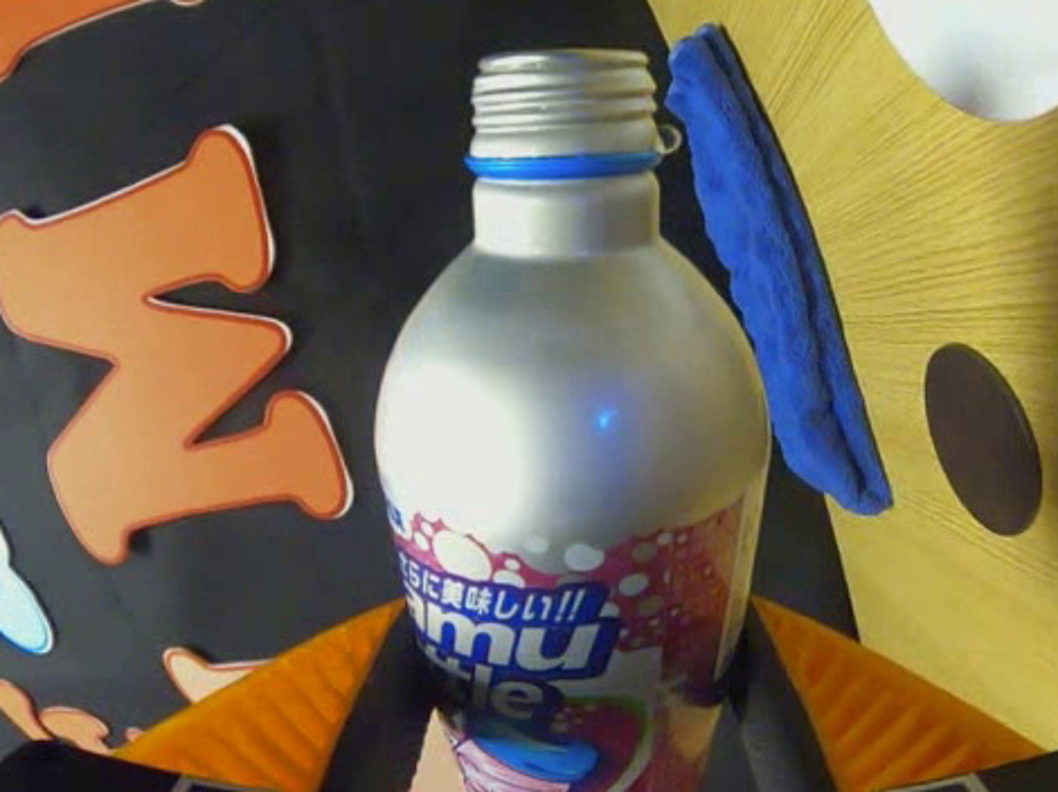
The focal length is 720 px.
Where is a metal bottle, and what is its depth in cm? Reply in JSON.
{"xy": [572, 397], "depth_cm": 8.9}
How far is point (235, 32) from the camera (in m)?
0.52
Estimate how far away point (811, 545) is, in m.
0.59
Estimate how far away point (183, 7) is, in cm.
51.3
